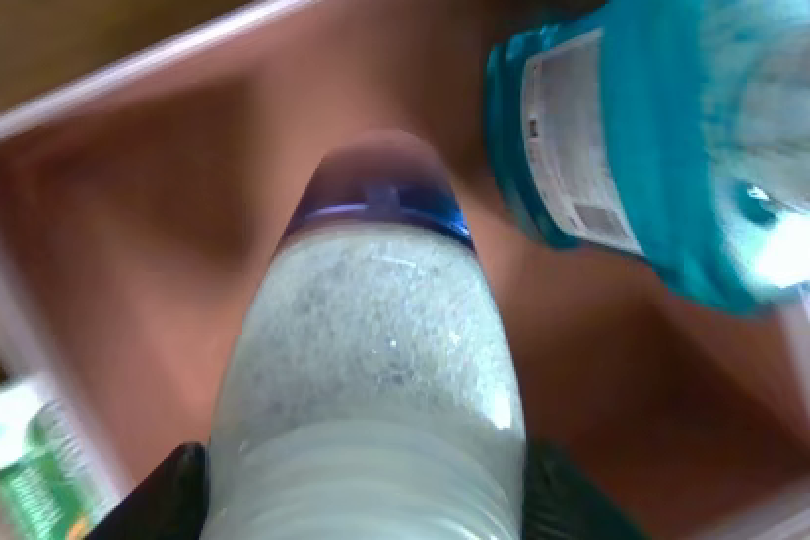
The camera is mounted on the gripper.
<question>gripper pushed 30 cm where it points... still short of the box at pixel (107, 200)? Write 1 for yes and 0 for no.</question>
<answer>0</answer>
<question>Suppose you drive the end effector forward by 4.4 cm. Would you still come up short of the green packet at pixel (10, 434)? Write 1 for yes and 0 for no.</question>
<answer>1</answer>
<question>How far sideways must you move the gripper to be aligned with the box at pixel (107, 200)?</question>
<answer>My estimate is 9.8 cm to the left.</answer>
<question>If I wanted my jaws lined up with the green packet at pixel (10, 434), how far would I slide sideways?</question>
<answer>Probably 12.5 cm to the left.</answer>
